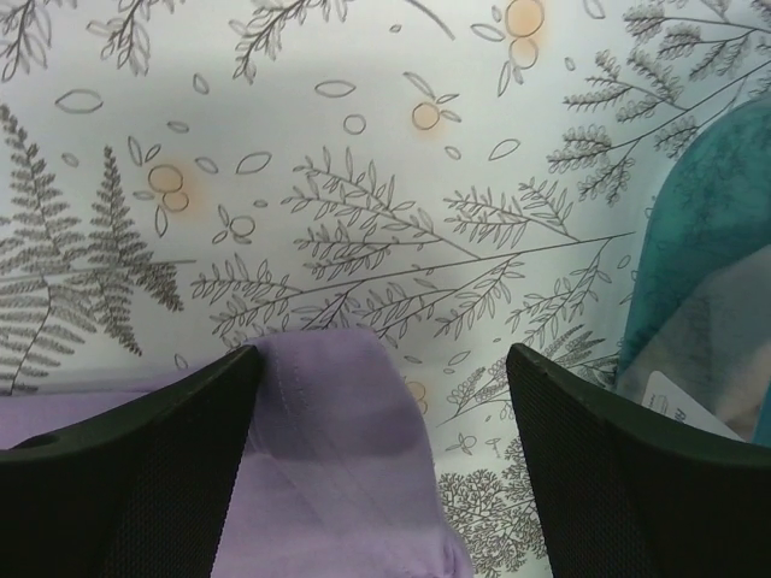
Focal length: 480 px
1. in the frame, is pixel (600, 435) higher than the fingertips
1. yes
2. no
2
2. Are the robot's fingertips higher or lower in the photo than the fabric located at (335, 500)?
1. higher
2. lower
1
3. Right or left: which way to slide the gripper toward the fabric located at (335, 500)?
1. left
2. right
1
